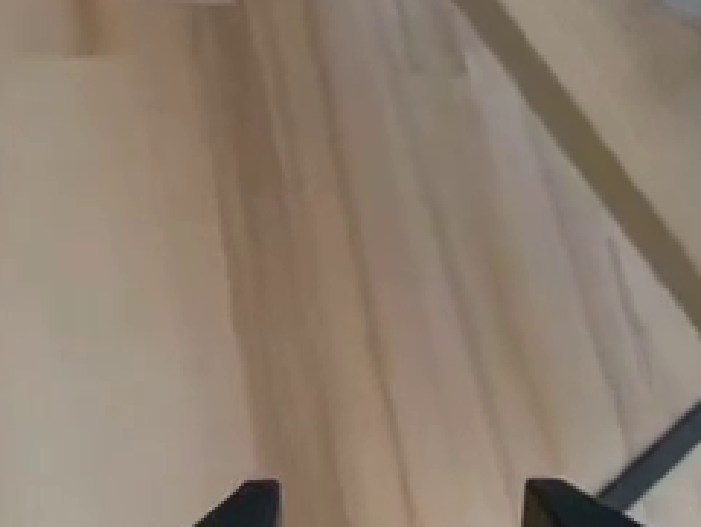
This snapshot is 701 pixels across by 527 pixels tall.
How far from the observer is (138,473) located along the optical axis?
0.293 metres

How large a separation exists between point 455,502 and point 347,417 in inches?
1.92

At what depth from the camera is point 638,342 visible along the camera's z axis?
38.6cm

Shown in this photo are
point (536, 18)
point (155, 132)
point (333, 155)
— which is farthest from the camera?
point (333, 155)

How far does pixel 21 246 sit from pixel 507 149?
200 mm

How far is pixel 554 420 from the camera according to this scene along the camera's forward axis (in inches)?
14.04

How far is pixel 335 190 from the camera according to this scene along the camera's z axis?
363 millimetres

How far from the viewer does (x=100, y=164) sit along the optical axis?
333mm

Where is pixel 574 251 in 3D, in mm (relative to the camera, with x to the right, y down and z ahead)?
(92, -4, 392)

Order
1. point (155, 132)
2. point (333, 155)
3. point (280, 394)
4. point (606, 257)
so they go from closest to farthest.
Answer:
point (280, 394) < point (155, 132) < point (333, 155) < point (606, 257)

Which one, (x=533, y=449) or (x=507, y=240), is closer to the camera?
(x=533, y=449)

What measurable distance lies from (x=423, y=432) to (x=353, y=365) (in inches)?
1.37

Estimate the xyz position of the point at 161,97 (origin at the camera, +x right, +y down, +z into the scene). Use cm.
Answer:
(-7.0, -6.0, 35.3)

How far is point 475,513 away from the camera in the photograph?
12.98 inches

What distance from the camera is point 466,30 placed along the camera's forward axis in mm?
419

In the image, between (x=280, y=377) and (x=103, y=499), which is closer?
(x=103, y=499)

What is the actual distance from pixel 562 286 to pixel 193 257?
15.0 cm

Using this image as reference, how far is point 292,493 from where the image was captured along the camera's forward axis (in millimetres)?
309

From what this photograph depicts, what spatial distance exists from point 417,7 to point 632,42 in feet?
0.637

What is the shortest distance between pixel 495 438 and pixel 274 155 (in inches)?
5.27

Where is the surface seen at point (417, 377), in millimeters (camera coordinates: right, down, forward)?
(24, 42, 344)

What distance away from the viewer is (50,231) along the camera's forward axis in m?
0.316
